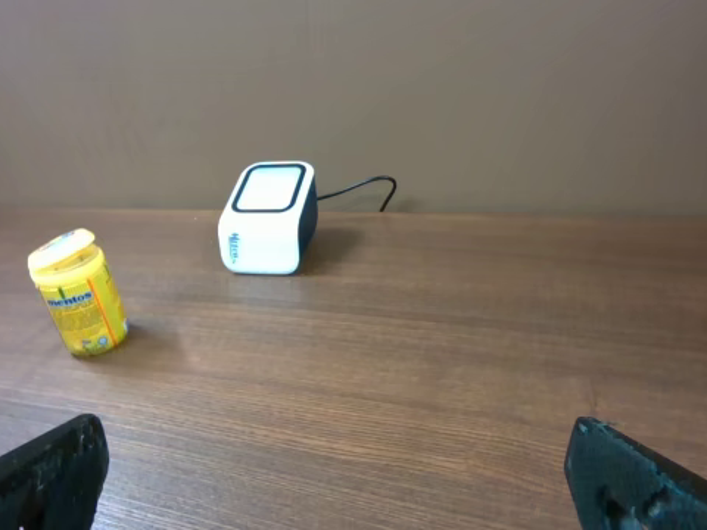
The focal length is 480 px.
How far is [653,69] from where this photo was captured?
1.649 ft

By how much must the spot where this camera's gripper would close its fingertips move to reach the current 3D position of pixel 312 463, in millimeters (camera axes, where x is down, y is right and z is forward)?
(89, -22, 203)

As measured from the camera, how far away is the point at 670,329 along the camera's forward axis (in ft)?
1.269

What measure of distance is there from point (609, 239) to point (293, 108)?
403 millimetres

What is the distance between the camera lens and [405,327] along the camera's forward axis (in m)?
0.415

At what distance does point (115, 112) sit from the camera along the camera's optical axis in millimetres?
673

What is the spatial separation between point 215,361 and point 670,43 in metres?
0.538

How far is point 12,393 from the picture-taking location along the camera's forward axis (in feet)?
1.227

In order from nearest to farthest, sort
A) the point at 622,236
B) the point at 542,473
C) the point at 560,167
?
the point at 542,473 → the point at 622,236 → the point at 560,167

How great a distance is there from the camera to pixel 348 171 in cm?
63.7

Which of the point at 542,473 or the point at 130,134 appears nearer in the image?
the point at 542,473

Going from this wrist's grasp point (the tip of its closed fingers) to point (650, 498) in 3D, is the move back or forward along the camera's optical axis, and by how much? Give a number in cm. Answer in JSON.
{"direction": "back", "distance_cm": 2.3}

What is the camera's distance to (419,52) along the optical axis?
544 mm

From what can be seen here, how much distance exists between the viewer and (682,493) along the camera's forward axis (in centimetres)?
6.6

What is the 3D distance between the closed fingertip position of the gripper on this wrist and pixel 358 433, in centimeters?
23.5

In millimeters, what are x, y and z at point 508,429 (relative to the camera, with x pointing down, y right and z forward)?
(106, 100, 311)

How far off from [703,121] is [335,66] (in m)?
0.408

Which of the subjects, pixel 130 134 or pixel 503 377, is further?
pixel 130 134

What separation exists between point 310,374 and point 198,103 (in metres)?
0.441

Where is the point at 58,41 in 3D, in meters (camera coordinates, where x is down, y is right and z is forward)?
(-0.308, -0.407, 0.638)

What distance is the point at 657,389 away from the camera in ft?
1.088

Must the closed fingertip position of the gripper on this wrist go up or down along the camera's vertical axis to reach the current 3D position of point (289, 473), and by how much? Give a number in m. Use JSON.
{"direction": "down", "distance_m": 0.094}

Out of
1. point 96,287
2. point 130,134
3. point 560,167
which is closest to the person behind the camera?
point 96,287

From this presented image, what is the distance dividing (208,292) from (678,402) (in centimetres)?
41.0

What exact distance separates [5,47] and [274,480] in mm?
734

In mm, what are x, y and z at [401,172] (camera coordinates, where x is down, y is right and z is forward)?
(-119, 62, 621)

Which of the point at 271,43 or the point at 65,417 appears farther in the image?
the point at 271,43
